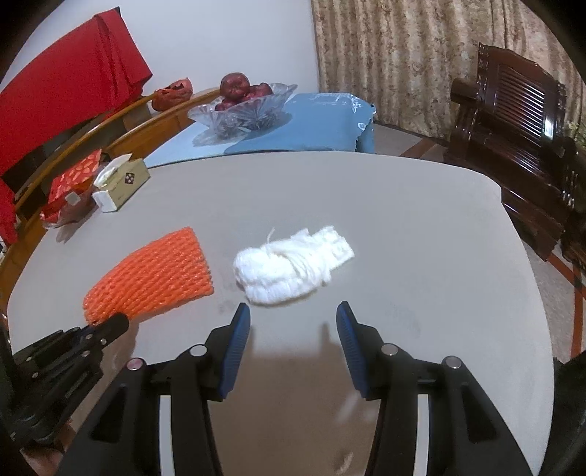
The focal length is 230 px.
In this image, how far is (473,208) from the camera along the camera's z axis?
21.1 centimetres

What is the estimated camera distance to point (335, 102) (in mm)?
579

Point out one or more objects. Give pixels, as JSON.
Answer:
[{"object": "dark wooden chair", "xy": [513, 121]}, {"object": "white crumpled foam net", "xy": [289, 266]}]

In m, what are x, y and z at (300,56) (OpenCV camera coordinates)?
(0.069, -1.849, 1.565)

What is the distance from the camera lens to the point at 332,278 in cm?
18.3

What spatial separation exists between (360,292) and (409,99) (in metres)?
2.037

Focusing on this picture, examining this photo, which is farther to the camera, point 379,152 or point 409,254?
point 379,152

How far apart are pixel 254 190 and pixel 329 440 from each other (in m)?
0.281

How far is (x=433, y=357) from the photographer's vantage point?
12.4cm

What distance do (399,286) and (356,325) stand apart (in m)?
0.092

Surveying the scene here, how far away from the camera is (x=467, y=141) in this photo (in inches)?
28.83

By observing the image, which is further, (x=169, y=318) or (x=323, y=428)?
(x=169, y=318)

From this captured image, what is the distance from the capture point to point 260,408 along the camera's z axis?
4.80 inches

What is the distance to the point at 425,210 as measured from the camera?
22.0cm

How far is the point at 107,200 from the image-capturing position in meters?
0.327

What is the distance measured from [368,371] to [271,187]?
256 mm

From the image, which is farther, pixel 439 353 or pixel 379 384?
pixel 439 353

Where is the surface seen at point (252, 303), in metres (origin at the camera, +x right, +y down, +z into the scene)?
(-0.034, 0.045, 0.178)
